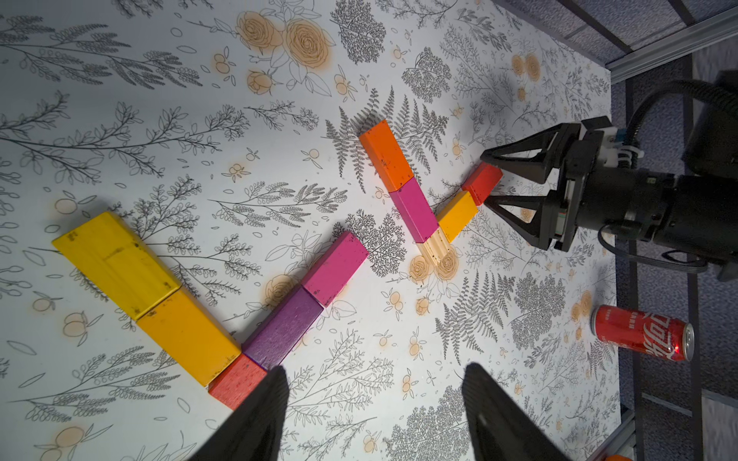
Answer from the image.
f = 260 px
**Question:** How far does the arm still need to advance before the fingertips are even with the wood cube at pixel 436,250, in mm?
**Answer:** Approximately 182 mm

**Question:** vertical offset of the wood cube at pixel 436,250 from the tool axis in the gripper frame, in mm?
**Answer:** Down by 60 mm

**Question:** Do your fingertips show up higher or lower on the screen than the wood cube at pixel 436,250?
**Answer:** Lower

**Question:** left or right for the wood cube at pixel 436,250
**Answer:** Right

